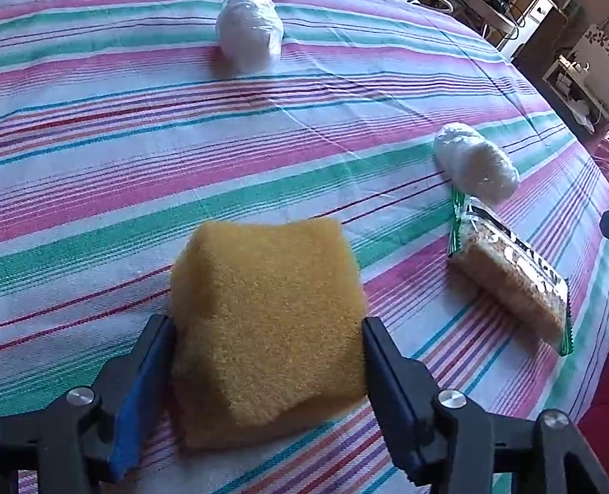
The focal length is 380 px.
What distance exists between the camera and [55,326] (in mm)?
104

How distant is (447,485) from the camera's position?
5.5 cm

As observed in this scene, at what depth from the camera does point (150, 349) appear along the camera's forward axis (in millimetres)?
94

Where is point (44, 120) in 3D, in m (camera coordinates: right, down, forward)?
(-0.120, -0.058, 0.139)

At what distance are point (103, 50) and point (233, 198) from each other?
0.129 meters

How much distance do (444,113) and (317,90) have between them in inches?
5.32

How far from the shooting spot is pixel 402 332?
16.3 centimetres

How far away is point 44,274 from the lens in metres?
0.111

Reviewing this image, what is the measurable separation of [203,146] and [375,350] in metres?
0.125

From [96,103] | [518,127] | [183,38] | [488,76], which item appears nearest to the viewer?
[96,103]

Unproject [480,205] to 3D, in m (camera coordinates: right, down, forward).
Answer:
(0.108, -0.023, 0.213)

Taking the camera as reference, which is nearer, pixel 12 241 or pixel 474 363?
pixel 12 241

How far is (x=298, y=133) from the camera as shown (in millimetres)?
207

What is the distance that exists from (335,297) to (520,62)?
2854mm

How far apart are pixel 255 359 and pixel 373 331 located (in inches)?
1.42

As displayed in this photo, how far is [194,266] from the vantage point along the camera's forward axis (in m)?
0.104

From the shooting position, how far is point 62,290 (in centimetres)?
11.1

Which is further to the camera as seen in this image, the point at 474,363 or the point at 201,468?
the point at 474,363

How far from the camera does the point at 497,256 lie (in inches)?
7.43

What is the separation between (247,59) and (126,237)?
0.137m

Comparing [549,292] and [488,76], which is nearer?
[549,292]

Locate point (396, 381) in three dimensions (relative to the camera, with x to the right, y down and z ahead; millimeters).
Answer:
(24, 34, 91)

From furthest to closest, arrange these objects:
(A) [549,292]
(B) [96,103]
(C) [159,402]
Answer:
(A) [549,292]
(B) [96,103]
(C) [159,402]
